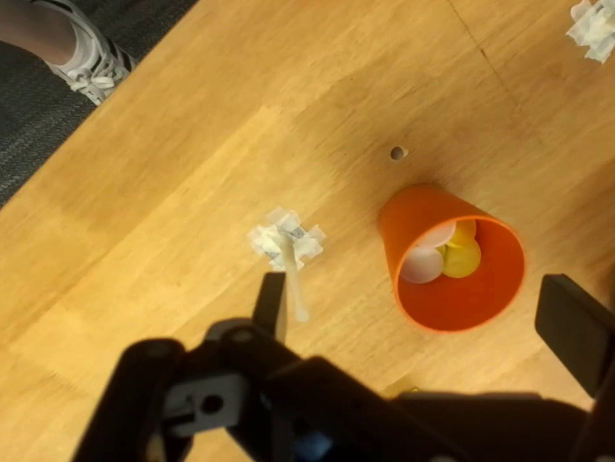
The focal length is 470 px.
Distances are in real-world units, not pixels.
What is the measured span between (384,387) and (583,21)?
31.0cm

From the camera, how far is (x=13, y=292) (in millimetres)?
341

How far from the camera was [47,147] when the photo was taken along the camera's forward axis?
105.2 centimetres

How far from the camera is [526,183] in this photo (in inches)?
13.17

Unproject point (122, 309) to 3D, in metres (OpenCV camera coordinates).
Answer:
(-0.137, 0.058, 0.354)

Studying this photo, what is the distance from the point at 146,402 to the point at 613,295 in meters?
0.41

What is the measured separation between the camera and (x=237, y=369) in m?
0.11

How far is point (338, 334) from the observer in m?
0.38

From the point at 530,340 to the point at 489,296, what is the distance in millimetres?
148

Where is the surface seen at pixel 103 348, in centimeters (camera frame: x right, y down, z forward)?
(-15.7, 9.1, 36.7)

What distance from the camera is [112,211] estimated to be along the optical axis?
1.053ft

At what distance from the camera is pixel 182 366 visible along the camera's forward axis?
107 millimetres

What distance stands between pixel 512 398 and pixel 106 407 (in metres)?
0.08

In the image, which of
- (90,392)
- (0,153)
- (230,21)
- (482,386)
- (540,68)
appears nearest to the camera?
(230,21)

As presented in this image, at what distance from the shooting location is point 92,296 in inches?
13.66

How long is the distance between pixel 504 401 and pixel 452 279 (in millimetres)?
222

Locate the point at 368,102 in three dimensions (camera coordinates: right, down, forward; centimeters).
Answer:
(4.0, -8.3, 30.2)

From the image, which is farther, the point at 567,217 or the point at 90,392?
the point at 90,392

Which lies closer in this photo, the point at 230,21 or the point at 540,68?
the point at 230,21

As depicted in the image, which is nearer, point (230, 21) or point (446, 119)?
point (230, 21)

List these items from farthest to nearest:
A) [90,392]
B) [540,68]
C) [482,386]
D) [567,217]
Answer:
[482,386], [90,392], [567,217], [540,68]

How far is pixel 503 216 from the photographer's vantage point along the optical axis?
34.5 cm

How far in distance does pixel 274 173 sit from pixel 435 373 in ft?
0.75
